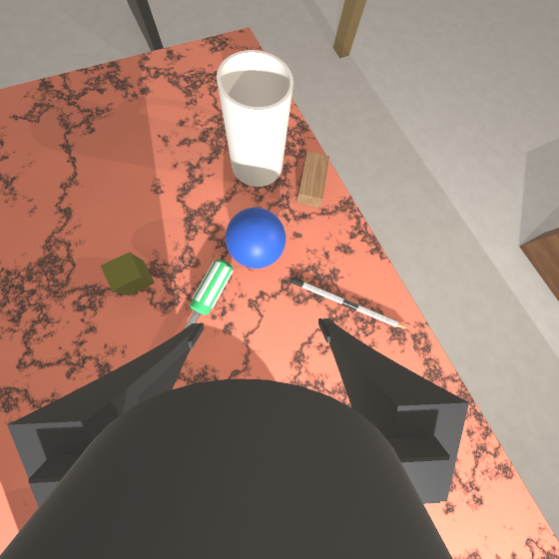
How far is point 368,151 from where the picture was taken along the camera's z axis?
118.3 centimetres

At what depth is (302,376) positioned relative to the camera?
259mm

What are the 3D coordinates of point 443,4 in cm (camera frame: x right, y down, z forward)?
(106.9, -179.1, 149.4)

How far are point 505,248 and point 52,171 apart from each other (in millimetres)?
1619

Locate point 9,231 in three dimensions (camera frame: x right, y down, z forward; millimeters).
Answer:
(-316, -57, 268)

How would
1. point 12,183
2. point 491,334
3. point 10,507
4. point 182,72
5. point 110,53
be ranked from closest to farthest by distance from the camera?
point 10,507
point 12,183
point 182,72
point 491,334
point 110,53

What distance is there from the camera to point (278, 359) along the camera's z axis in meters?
0.261

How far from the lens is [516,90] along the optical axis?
1.371 metres

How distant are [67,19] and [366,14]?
5.552ft

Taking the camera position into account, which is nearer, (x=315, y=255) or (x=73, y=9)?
(x=315, y=255)

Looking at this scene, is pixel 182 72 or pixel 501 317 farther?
pixel 501 317

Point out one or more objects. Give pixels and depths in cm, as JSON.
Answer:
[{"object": "screwdriver", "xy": [210, 289], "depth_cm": 24.9}, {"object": "pencil", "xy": [346, 302], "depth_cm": 27.5}, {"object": "ball", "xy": [256, 238], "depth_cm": 22.3}, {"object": "mug", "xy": [256, 125], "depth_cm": 21.7}, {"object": "block", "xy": [127, 275], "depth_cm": 23.8}]

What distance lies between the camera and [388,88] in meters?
1.291

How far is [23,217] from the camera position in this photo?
10.76 inches

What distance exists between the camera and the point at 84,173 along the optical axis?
0.292m

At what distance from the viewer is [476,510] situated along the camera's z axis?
0.797 feet

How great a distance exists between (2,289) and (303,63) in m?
1.654

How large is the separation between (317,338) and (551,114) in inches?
85.09
